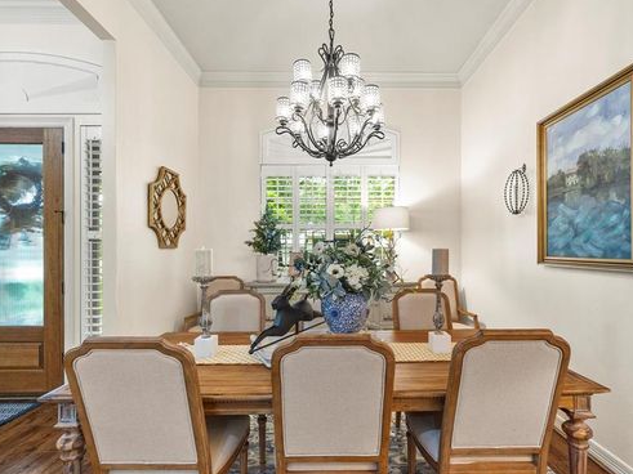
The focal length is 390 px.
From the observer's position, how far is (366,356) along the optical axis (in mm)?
1340

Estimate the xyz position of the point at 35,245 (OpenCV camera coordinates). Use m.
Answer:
(-2.38, 0.08, 3.48)

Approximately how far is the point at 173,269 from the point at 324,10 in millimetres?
2630

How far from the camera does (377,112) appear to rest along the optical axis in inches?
109

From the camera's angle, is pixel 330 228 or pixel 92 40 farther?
pixel 330 228

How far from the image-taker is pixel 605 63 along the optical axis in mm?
2169

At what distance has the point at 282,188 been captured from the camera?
4.54 m

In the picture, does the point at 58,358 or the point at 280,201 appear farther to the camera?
the point at 280,201

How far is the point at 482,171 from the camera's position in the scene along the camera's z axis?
3907 millimetres

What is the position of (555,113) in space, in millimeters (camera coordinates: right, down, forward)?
(1601, -822, 2592)

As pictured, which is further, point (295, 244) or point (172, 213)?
point (295, 244)

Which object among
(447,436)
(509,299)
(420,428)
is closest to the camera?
(447,436)

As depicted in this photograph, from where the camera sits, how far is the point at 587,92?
2270 millimetres

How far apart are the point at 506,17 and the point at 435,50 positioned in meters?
0.79

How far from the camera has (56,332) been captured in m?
3.43

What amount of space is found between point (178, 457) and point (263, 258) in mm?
2918

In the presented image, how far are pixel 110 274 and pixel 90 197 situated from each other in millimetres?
1076

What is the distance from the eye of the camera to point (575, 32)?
95.4 inches

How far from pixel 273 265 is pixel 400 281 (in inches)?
54.3

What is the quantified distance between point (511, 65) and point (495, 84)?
1.01ft

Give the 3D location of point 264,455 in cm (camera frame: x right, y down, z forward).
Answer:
(-30, 128, 229)

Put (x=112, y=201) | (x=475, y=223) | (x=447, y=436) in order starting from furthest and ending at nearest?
(x=475, y=223), (x=112, y=201), (x=447, y=436)

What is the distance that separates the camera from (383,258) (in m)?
2.15
